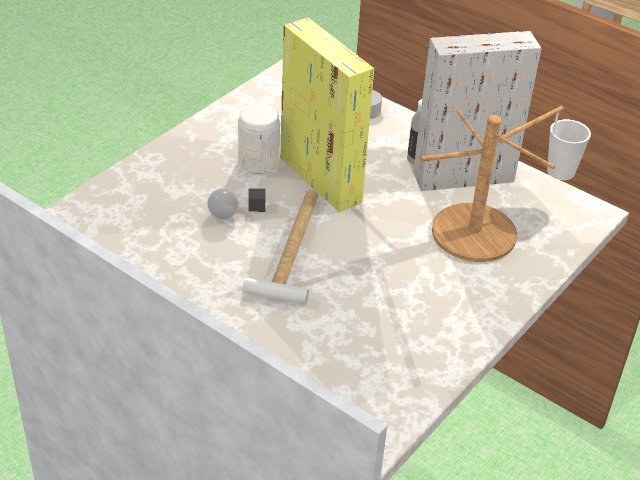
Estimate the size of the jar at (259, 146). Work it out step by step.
Physical span ≈ 13.4 cm
Edges: (259, 103), (259, 173)
Apparent span = 173 - 103 = 70 px
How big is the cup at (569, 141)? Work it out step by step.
Physical span ≈ 10.6 cm
Edges: (566, 179), (571, 120)
Apparent span = √((571 - 566)² + (179 - 120)²) = 59 px
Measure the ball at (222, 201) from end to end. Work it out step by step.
Physical span ≈ 5.4 cm
Edges: (222, 188), (222, 218)
Apparent span = 218 - 188 = 30 px
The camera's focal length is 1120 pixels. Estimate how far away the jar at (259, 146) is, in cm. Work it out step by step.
Depth = focal length × physical span / apparent span = 1120 × 13.4 / 70 = 214.4 cm
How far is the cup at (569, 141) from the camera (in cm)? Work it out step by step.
Depth = focal length × physical span / apparent span = 1120 × 10.6 / 59 = 201.2 cm
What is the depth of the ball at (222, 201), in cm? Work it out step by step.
Depth = focal length × physical span / apparent span = 1120 × 5.4 / 30 = 201.6 cm
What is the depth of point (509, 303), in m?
1.924
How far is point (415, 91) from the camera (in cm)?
268.8
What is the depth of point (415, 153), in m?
2.155
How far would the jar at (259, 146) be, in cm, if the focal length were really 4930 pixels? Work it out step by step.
Depth = focal length × physical span / apparent span = 4930 × 13.4 / 70 = 943.7 cm
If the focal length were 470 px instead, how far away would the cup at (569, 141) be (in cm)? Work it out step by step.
Depth = focal length × physical span / apparent span = 470 × 10.6 / 59 = 84.4 cm
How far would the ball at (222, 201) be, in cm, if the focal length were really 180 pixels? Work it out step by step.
Depth = focal length × physical span / apparent span = 180 × 5.4 / 30 = 32.4 cm
